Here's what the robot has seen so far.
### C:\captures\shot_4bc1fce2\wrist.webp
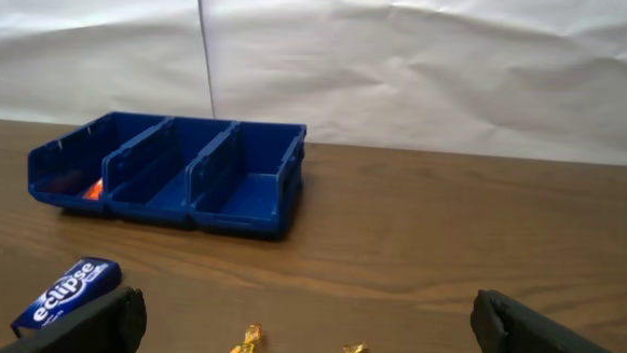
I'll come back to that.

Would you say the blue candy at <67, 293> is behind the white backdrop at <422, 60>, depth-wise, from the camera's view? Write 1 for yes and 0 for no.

0

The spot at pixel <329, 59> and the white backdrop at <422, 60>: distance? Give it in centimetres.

13.5

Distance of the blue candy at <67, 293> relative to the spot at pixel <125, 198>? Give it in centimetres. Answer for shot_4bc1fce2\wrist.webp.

14.1

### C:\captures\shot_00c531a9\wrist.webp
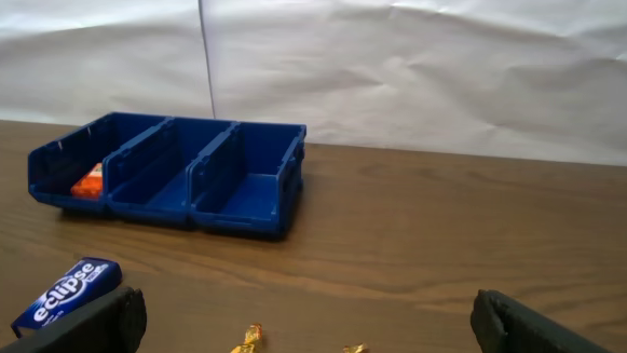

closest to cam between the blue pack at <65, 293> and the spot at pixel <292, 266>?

blue pack at <65, 293>

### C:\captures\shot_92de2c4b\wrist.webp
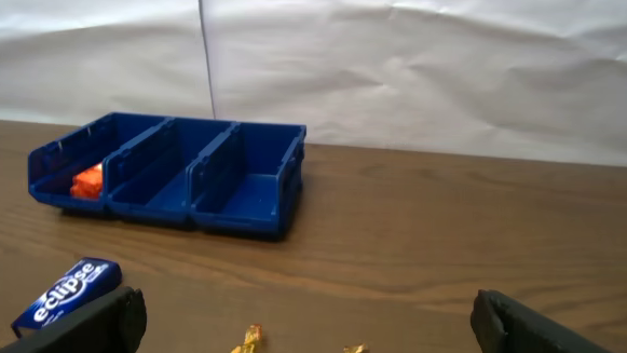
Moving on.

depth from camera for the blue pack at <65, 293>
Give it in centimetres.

28.2

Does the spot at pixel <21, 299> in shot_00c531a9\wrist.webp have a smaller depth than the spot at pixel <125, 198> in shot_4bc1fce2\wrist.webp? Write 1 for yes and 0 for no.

1

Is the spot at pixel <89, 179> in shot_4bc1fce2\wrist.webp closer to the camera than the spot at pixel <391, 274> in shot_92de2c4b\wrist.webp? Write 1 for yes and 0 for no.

0

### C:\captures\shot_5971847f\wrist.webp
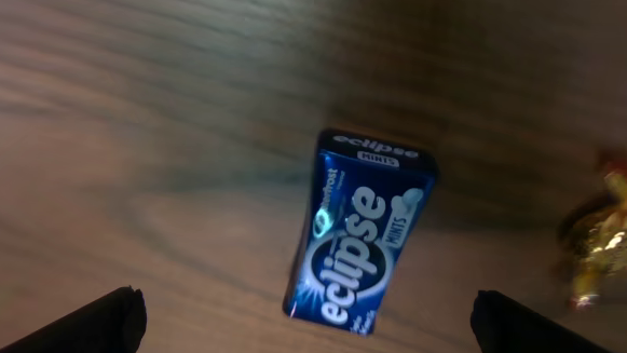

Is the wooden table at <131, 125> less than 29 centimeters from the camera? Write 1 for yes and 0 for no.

1

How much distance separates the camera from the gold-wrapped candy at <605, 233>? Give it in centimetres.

12.6

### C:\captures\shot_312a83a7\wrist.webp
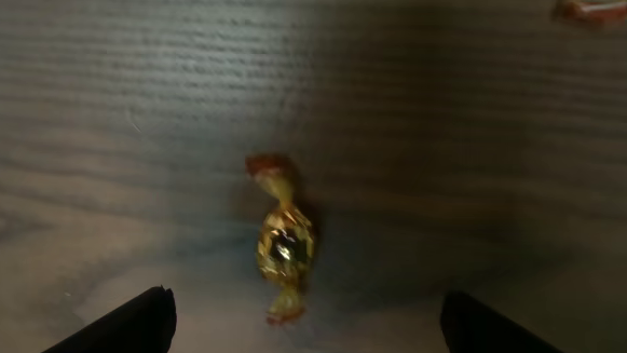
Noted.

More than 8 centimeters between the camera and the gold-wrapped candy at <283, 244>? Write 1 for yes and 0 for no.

1

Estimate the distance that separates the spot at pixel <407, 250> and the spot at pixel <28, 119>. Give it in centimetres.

13.4

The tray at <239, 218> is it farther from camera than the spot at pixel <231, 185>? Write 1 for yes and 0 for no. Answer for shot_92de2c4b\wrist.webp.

0

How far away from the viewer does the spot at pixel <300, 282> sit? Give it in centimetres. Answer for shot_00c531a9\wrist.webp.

33.8

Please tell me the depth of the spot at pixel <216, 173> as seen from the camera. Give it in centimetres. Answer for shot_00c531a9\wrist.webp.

41.1

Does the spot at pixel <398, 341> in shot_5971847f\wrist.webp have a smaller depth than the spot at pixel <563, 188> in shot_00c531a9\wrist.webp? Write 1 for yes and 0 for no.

1

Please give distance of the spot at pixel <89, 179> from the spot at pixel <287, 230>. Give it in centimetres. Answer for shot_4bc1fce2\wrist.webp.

27.5

